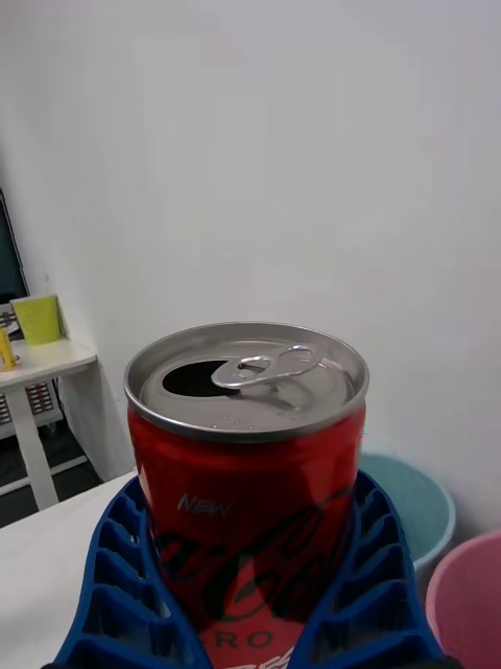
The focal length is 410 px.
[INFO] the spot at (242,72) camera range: 44.7 centimetres
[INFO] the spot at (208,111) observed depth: 52.2 centimetres
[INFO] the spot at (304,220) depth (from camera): 42.6 centimetres
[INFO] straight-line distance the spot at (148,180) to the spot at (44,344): 147.8 centimetres
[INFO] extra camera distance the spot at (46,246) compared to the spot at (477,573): 148.9 centimetres
